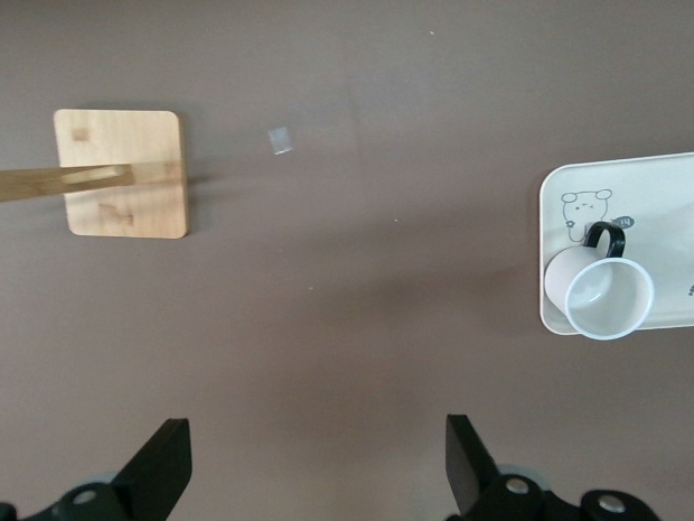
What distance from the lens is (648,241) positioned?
535mm

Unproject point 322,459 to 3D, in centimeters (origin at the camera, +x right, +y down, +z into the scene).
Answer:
(-3.6, 30.0, 64.9)

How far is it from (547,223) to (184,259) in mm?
477

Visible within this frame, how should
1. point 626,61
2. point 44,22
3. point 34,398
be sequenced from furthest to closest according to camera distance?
point 34,398
point 44,22
point 626,61

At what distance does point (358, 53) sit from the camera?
1.676 feet

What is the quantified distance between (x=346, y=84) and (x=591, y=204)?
33.4cm

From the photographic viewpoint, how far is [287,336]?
60.4 cm

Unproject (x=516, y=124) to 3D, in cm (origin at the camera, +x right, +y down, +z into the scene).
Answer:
(20.3, -16.2, 51.6)

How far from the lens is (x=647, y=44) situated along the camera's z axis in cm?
48.5

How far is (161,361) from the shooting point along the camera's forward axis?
0.630 m

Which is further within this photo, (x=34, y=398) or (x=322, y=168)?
(x=34, y=398)

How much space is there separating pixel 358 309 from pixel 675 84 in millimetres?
459

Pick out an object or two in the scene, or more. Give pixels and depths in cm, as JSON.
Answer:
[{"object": "cup", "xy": [599, 298], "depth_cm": 55.6}]

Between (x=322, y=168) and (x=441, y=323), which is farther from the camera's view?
(x=441, y=323)

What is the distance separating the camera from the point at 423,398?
611 mm

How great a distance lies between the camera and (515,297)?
0.567 m

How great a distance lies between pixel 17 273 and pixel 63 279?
0.068 m

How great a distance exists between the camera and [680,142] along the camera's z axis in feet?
1.662
